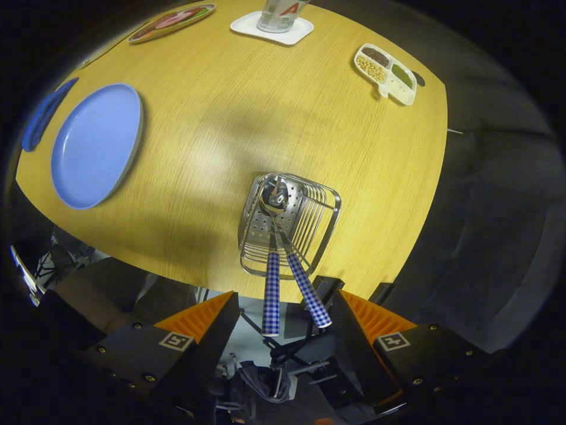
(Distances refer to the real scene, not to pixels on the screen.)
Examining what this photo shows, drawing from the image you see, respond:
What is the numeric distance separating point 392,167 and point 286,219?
0.693 ft

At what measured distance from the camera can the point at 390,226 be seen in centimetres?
31.5

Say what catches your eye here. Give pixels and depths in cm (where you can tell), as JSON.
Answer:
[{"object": "patterned tray", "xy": [171, 22]}, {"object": "wire cutlery holder", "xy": [329, 215]}, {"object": "blue plate", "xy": [93, 144]}, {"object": "round wooden table", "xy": [238, 118], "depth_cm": 22.1}, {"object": "glass", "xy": [273, 26]}]

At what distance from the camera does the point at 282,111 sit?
23.2cm

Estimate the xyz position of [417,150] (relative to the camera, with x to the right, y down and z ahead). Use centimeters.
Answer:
(26.3, -14.4, 29.7)

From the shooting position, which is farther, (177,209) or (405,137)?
(405,137)

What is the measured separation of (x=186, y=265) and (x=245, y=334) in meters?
1.10

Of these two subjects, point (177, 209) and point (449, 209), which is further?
point (449, 209)

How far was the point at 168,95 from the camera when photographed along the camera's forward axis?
0.604 feet

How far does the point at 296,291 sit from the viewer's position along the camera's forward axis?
30.1cm

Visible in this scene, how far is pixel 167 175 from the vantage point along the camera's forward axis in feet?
0.70

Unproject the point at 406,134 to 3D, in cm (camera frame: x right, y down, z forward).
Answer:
(23.2, -17.4, 28.5)

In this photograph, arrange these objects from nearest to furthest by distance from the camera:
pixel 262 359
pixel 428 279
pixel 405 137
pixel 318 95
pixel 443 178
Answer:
1. pixel 318 95
2. pixel 405 137
3. pixel 443 178
4. pixel 428 279
5. pixel 262 359

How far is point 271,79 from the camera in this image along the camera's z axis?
215mm

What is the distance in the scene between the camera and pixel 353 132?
0.858 ft

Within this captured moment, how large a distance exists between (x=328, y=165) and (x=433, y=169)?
0.27 m

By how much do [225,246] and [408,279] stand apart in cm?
47.8

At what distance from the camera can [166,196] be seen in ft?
0.72
